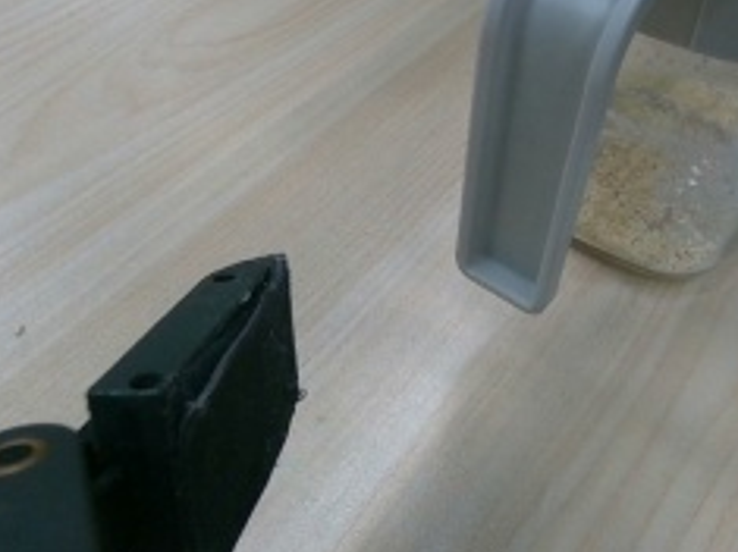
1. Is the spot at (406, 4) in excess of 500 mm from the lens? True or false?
False
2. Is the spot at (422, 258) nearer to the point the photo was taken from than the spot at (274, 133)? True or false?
True
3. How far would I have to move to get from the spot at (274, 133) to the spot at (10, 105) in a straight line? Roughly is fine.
Approximately 81 mm
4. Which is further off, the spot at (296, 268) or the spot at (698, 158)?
The spot at (296, 268)
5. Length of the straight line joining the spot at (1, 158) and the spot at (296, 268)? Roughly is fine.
Approximately 95 mm
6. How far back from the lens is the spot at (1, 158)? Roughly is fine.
Approximately 208 mm
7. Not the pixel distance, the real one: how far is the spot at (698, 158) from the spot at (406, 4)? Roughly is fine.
Approximately 146 mm
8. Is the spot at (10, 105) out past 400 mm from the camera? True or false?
False
